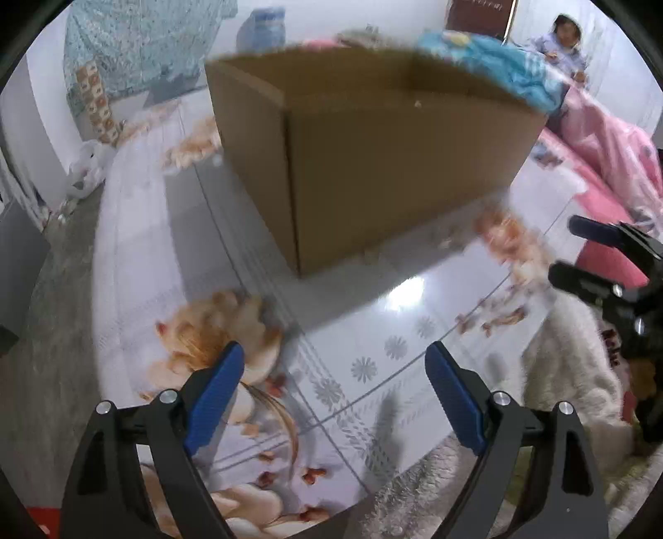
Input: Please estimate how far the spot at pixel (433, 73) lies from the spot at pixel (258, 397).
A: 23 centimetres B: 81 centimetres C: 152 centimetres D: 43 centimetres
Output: D
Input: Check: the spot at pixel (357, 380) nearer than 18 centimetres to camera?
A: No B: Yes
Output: B
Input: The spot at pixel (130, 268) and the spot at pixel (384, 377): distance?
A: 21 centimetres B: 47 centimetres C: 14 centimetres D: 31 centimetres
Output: A
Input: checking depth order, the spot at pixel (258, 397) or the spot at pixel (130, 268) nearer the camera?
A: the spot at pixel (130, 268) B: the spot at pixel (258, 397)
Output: B
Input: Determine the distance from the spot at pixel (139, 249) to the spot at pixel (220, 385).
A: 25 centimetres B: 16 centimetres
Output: B
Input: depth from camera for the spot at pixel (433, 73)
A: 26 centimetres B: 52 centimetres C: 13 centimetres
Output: A
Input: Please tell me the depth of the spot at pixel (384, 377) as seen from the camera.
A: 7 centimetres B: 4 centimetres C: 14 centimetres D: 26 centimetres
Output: C
